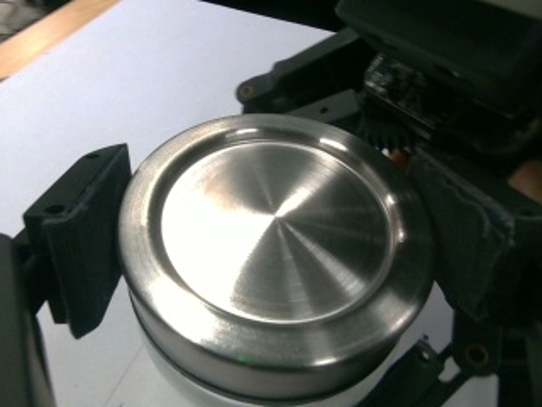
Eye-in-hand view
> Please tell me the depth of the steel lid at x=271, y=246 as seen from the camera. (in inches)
Roughly 3.1 inches from the viewpoint.
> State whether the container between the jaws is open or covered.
Covered.
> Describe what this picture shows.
A shiny round brushed-metal lid on a container sits between the black jaws of a gripper, above a white surface.
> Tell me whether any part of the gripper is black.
Yes, it is.
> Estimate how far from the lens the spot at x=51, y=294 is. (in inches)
2.9 inches.
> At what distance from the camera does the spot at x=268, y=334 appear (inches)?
Looks like 2.6 inches.
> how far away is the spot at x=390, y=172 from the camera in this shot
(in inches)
Depth: 3.6 inches.
